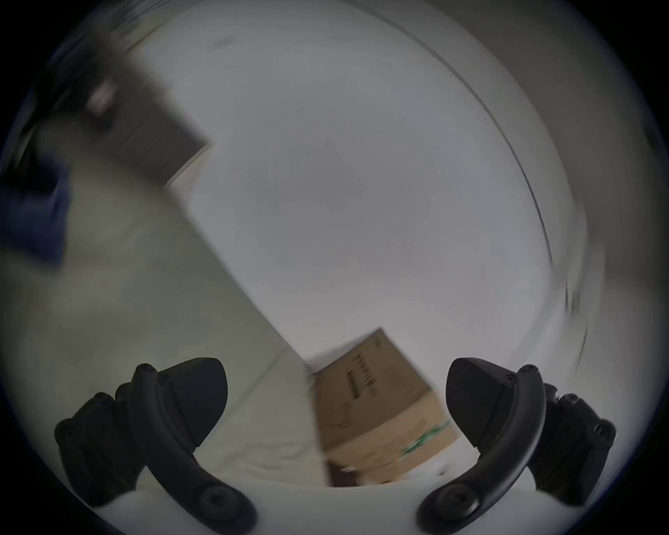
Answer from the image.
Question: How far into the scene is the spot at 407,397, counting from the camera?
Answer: 59.6 cm.

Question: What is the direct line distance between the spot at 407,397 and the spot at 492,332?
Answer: 129.9 cm.

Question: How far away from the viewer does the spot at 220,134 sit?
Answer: 87.7 cm.

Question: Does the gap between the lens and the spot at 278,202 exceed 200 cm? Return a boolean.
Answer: False

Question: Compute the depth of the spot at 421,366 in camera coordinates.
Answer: 123.6 cm.

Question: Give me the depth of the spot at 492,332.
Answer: 129.6 cm.

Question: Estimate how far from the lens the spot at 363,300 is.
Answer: 112.8 cm.

